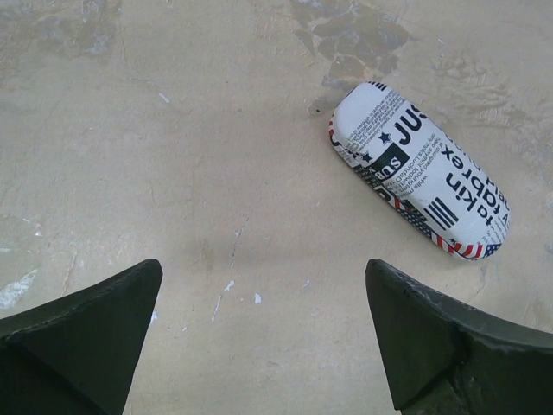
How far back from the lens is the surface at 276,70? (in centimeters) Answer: 25.5cm
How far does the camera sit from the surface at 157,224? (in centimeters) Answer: 23.0cm
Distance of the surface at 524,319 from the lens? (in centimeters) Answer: 27.9cm
